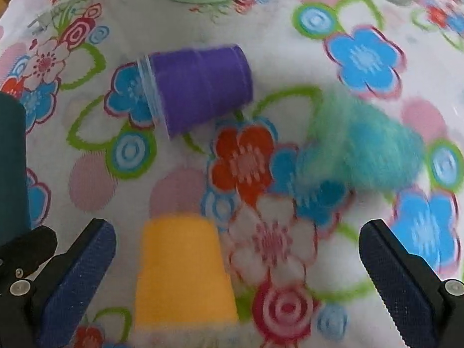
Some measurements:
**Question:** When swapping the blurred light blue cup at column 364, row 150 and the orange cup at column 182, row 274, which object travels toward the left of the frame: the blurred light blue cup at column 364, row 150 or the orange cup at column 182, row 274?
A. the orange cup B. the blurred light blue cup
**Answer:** B

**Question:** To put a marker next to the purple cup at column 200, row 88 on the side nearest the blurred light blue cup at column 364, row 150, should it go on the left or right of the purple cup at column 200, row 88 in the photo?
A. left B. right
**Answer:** B

